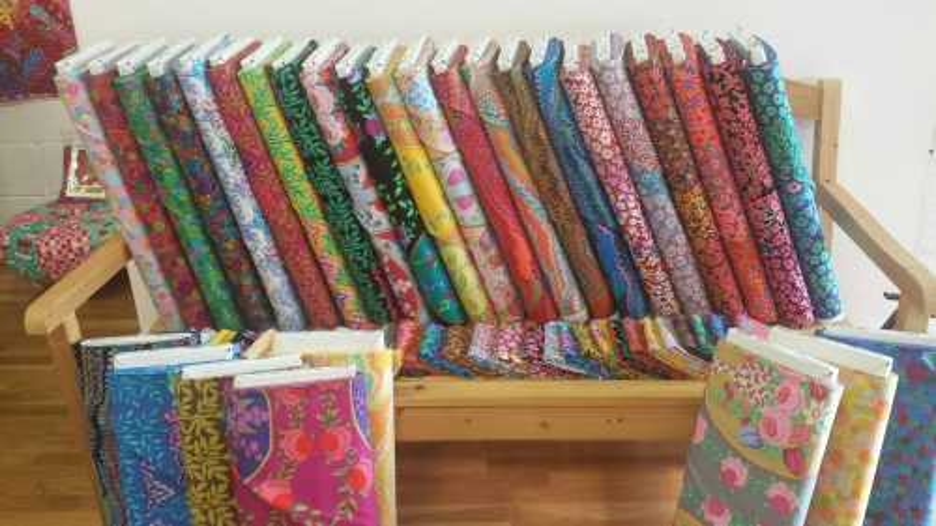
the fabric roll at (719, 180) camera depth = 263.0 cm
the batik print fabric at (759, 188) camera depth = 263.0 cm
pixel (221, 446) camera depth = 239.3 cm
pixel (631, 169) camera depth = 265.0 cm
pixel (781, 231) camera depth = 265.2 cm
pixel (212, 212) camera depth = 270.4 cm
